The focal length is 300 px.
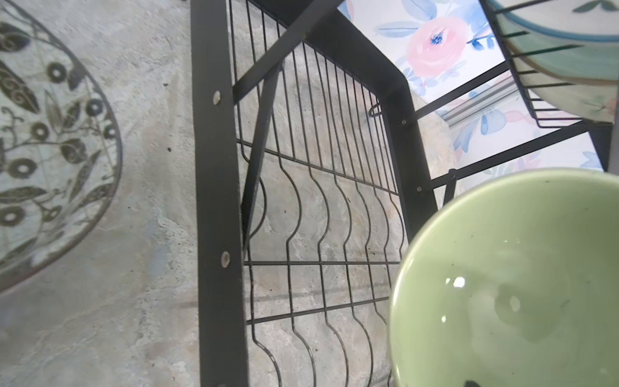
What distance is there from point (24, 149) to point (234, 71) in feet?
0.349

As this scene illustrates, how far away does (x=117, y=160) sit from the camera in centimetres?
12.5

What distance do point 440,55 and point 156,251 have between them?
2.087 ft

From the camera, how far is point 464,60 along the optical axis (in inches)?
25.17

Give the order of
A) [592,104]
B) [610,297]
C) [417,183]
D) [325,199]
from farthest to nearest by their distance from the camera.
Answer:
[417,183], [325,199], [592,104], [610,297]

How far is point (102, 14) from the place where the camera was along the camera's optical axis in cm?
23.5

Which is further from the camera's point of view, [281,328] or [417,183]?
[417,183]

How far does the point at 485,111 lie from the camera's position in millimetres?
746

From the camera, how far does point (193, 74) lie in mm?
234

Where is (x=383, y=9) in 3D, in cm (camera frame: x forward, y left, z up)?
(52.2, -12.8, 28.6)

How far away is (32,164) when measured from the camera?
0.462 ft

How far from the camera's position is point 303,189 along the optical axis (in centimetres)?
30.7

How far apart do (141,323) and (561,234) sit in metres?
0.218

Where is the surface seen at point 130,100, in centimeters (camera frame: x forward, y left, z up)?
(22.5, 11.8, 5.7)

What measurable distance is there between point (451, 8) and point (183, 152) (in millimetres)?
530

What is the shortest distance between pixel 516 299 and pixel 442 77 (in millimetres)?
660

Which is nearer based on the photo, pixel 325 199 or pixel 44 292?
pixel 44 292

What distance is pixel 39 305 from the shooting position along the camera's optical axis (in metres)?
0.157

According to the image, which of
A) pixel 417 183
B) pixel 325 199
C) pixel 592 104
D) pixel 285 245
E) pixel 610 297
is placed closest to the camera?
pixel 610 297

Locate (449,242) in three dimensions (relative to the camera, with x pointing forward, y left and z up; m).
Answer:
(0.114, -0.057, -0.019)

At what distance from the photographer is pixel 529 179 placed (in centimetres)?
10.0

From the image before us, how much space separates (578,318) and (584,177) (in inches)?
2.36

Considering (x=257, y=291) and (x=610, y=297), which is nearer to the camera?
(x=610, y=297)
